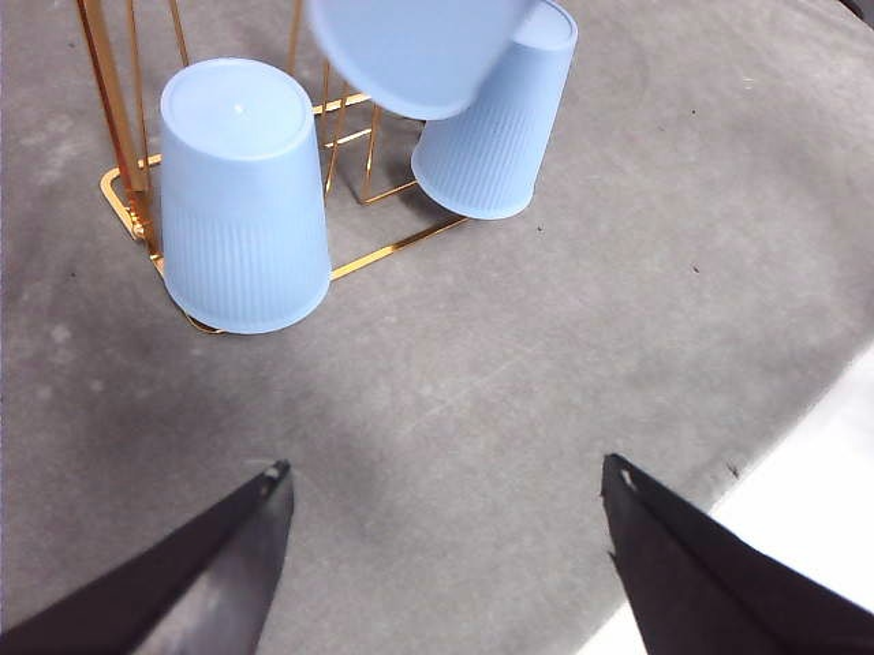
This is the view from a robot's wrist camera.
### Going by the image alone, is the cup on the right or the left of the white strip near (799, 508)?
left

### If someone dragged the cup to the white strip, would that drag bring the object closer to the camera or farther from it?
farther

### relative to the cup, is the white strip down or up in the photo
down

